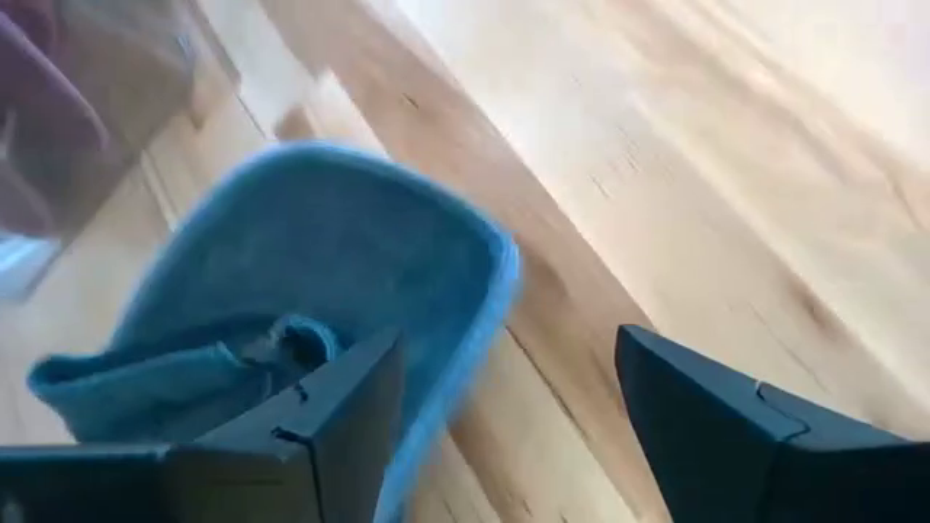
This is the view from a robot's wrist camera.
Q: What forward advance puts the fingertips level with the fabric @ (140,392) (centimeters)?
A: 6.5
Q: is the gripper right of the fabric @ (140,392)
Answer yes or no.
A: yes
